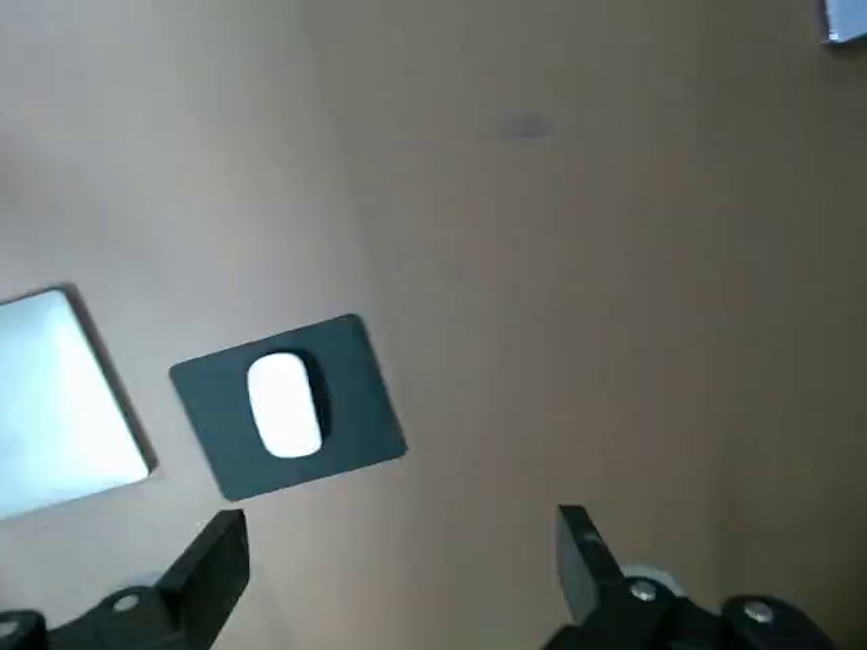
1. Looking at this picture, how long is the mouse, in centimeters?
11.0 cm
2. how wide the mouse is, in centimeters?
6.2 cm
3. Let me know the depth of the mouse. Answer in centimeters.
51.8 cm
